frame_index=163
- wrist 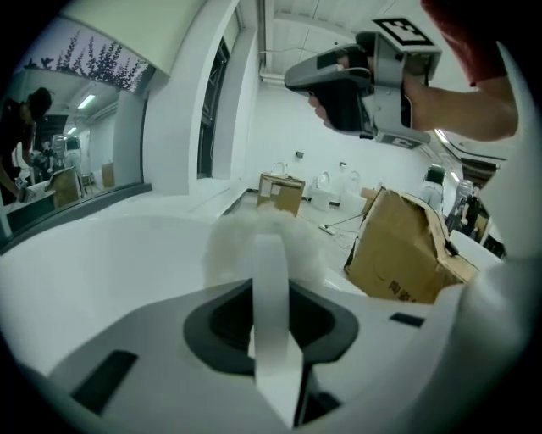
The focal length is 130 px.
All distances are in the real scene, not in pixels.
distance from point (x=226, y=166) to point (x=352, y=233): 6.1 ft.
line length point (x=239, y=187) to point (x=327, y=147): 7.2 ft.
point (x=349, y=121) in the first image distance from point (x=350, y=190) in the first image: 10.7 ft.
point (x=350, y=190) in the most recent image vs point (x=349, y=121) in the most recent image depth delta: 8.7 ft.
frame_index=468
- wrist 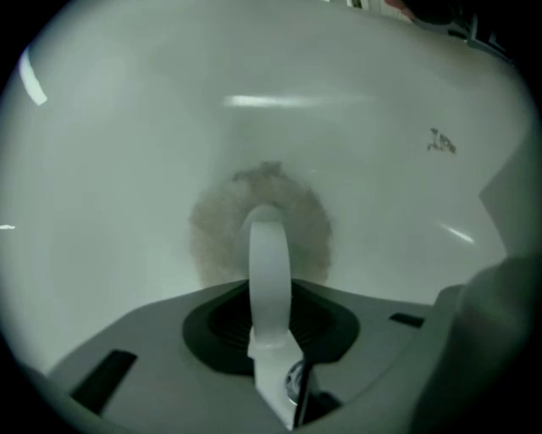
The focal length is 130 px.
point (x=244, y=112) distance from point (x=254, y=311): 0.7 ft.
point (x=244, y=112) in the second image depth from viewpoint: 0.5 ft.
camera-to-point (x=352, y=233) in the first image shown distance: 5.2 ft.
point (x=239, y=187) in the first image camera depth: 6.4 ft.
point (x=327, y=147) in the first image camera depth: 8.4 ft.
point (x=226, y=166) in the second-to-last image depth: 4.4 ft.
